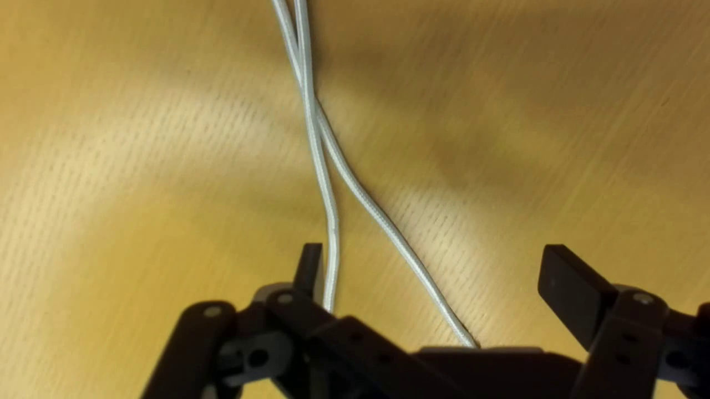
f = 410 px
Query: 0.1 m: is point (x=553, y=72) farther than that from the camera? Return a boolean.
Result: true
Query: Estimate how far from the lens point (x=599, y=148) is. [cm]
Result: 23.0
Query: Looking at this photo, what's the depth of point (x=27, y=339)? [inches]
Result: 10.2
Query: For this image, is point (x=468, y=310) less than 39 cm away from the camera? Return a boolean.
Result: true
